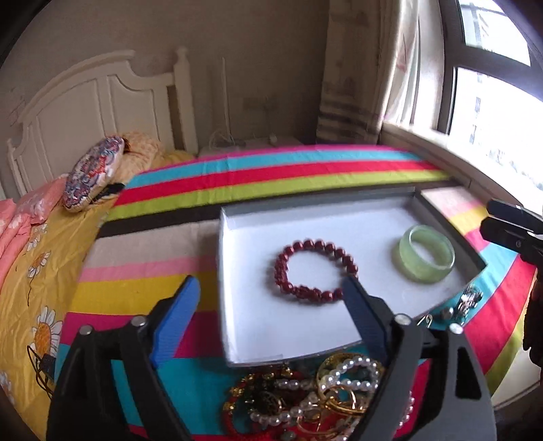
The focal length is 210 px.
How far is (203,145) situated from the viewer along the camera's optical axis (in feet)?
3.399

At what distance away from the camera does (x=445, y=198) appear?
31.7cm

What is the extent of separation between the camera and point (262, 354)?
0.441ft

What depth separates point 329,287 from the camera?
7.12 inches

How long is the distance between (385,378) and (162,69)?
47.37 inches

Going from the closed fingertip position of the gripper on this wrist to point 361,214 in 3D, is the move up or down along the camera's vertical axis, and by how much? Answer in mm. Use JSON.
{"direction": "up", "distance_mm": 48}

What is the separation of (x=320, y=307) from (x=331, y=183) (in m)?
0.236

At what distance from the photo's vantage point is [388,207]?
0.278 metres

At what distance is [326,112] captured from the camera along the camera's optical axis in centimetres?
82.7

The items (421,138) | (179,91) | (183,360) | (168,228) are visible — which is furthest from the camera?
(179,91)

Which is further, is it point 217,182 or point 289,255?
point 217,182

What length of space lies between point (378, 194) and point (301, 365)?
0.243 meters

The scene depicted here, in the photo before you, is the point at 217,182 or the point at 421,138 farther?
the point at 421,138

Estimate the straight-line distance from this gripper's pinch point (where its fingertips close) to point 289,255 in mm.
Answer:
81

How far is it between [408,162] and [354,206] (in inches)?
13.75

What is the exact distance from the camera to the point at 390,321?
68 mm

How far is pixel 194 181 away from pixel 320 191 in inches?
8.80

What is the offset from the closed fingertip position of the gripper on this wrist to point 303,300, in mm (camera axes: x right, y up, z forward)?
(29, -32, 42)

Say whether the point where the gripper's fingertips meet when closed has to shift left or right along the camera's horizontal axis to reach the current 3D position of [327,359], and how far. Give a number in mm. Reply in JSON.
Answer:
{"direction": "right", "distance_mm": 39}

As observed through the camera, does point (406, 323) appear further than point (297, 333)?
No

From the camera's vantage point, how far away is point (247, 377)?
0.118 m

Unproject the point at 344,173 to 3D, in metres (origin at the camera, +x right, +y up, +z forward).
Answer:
(0.144, 0.097, 0.381)

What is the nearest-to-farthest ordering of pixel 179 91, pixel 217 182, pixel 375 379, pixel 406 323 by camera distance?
pixel 406 323 < pixel 375 379 < pixel 217 182 < pixel 179 91

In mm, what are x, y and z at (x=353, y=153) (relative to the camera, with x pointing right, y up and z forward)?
(208, 176, 474)

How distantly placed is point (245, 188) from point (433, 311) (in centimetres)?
31.0

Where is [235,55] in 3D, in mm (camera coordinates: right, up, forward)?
(-175, 841, 788)

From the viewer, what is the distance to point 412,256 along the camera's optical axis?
183 mm
